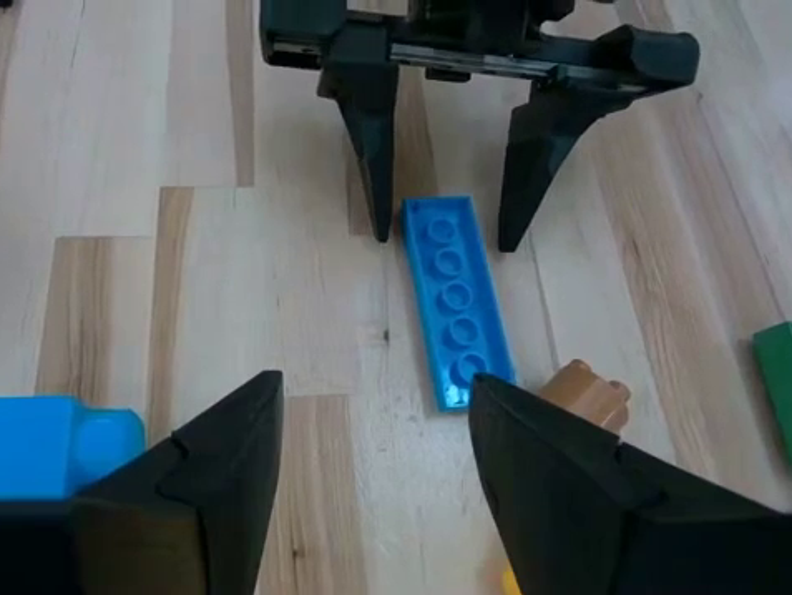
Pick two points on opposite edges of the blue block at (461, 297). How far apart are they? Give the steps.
Actual size ≈ 3.4 cm
Opposite edges: (419, 308), (492, 290)
Apparent size = sqrt((492 - 419)^2 + (308 - 290)^2) = 75 px
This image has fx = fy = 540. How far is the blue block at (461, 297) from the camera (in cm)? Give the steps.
Depth = focal length * actual size / apparent size = 540 * 3.4 / 75 = 24.5 cm
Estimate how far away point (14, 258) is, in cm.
23.2
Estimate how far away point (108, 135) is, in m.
0.259
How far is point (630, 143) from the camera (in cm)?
29.2
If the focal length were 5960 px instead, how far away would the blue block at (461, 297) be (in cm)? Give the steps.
Depth = focal length * actual size / apparent size = 5960 * 3.4 / 75 = 270.2 cm
